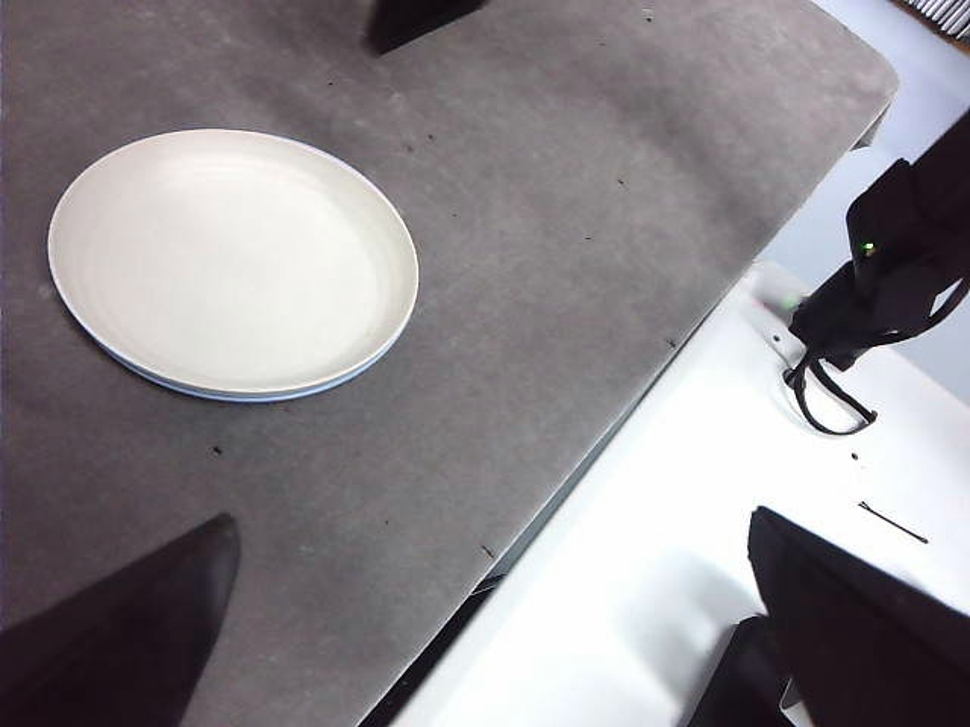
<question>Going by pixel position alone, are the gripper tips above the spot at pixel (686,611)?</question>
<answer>Yes.</answer>
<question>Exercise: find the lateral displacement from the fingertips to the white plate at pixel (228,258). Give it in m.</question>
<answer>0.169 m left.</answer>
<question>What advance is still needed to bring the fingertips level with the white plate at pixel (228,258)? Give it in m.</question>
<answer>0.324 m.</answer>
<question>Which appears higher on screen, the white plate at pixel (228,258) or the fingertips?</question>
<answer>The white plate at pixel (228,258).</answer>
